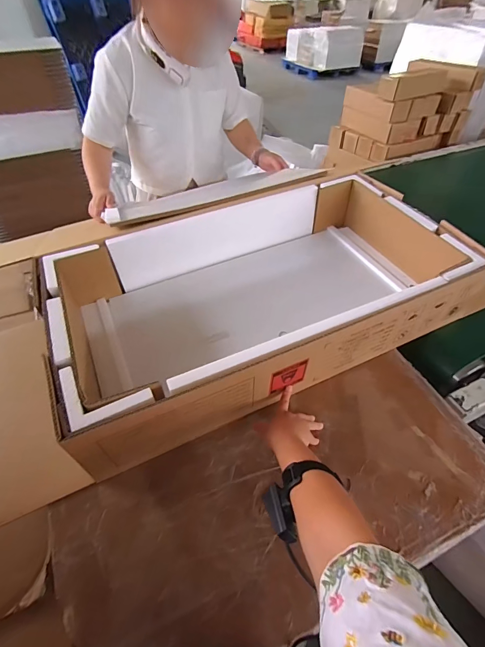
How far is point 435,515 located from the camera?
550 mm

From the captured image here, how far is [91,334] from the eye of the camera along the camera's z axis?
74.9 centimetres

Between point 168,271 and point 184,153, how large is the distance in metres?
0.506

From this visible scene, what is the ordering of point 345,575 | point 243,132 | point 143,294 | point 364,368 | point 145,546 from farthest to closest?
1. point 243,132
2. point 143,294
3. point 364,368
4. point 145,546
5. point 345,575

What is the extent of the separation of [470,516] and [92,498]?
2.107 ft

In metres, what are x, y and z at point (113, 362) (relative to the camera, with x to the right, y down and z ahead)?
(-0.278, 0.085, 0.721)

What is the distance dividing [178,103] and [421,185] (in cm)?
195.7

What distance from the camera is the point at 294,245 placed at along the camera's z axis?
3.349 ft

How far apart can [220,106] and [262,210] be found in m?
0.491

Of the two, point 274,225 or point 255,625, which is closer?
point 255,625

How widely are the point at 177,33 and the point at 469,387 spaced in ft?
3.904

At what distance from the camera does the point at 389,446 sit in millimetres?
619

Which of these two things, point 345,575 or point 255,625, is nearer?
point 345,575

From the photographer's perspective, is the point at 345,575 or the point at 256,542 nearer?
the point at 345,575

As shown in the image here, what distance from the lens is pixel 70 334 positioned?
597mm

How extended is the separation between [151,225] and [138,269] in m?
0.116

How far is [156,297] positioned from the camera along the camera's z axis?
88.4cm

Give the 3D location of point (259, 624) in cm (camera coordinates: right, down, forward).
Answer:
(2.4, 42.6, 45.9)

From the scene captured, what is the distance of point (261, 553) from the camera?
1.666ft

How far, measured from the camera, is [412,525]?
1.765 ft

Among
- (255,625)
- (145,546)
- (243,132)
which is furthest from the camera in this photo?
(243,132)

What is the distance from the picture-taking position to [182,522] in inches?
21.08

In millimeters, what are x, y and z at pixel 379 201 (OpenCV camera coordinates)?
(380, -338, 942)
